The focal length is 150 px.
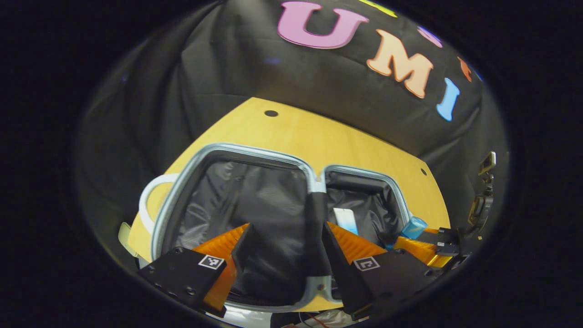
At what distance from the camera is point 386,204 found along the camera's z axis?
0.301m

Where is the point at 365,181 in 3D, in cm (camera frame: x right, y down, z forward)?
(17.1, 3.7, 30.1)

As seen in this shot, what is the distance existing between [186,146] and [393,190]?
91.4 cm

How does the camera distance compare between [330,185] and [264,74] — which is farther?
[264,74]

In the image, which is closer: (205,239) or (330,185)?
(205,239)

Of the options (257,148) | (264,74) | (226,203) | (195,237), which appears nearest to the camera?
(195,237)

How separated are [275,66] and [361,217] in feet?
2.043

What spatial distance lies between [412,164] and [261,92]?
83.4cm

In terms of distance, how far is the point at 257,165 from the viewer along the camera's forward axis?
0.889ft

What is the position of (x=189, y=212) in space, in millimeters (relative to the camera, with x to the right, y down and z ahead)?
(-157, 79, 175)

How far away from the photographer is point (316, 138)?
1.557 ft

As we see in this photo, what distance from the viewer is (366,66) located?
1.194 feet

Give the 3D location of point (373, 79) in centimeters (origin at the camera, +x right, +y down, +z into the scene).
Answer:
(31.9, -38.4, 40.3)

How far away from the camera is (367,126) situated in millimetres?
583

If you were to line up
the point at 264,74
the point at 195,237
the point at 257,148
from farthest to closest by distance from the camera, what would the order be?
the point at 264,74 → the point at 257,148 → the point at 195,237

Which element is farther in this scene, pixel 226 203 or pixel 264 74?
pixel 264 74

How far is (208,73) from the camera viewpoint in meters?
0.435

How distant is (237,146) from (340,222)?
0.261 metres

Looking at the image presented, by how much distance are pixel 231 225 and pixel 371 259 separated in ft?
0.619

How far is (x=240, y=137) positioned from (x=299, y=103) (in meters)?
0.323

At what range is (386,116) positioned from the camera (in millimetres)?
519

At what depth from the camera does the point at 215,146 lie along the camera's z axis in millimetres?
244

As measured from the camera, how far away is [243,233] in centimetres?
11.5
